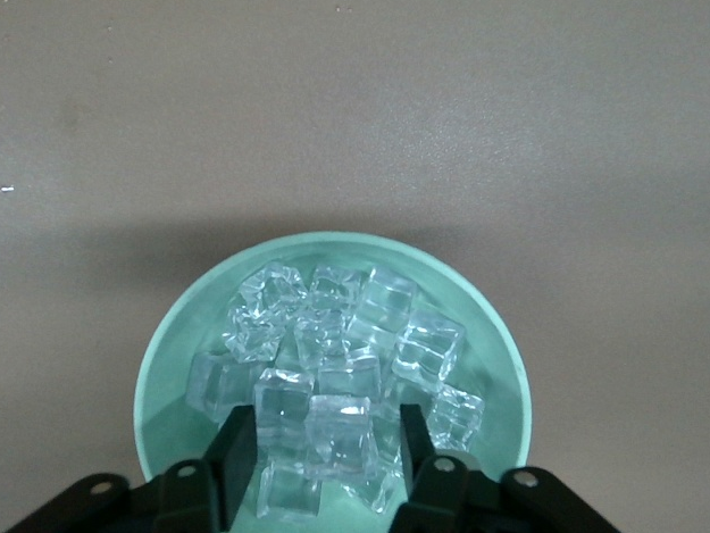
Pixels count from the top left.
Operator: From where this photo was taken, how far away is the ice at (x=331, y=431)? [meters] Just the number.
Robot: 0.179
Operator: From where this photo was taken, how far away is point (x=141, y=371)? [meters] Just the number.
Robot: 0.145
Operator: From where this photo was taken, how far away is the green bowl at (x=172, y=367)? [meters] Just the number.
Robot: 0.158
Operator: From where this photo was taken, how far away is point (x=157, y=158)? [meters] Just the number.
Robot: 0.185
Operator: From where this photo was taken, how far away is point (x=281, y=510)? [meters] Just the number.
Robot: 0.180
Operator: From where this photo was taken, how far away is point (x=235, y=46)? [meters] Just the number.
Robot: 0.178
